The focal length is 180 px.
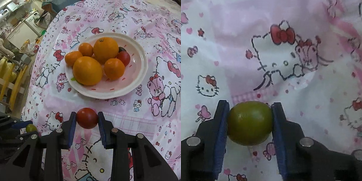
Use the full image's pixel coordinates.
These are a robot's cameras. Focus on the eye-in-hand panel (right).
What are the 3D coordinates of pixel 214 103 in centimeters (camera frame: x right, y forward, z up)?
(-4.4, 13.9, -1.1)

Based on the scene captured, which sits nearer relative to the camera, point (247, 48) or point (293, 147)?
point (293, 147)

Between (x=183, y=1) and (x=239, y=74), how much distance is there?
0.276 feet

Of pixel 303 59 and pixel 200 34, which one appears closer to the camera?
pixel 200 34

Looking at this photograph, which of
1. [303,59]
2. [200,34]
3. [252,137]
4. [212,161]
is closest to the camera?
[212,161]

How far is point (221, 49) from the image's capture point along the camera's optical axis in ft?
0.475

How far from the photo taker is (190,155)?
0.072 meters

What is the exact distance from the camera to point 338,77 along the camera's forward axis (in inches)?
6.49

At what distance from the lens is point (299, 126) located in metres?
0.101

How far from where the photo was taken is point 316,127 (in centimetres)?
15.3

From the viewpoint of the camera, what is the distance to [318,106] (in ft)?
0.517

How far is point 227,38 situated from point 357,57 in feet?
0.420

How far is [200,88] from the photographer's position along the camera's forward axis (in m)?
0.136

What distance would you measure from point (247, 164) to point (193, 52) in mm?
101

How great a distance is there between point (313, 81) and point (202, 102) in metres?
0.097

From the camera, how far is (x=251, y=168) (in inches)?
5.50

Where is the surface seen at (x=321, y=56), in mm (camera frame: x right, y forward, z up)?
(48, 168, 31)
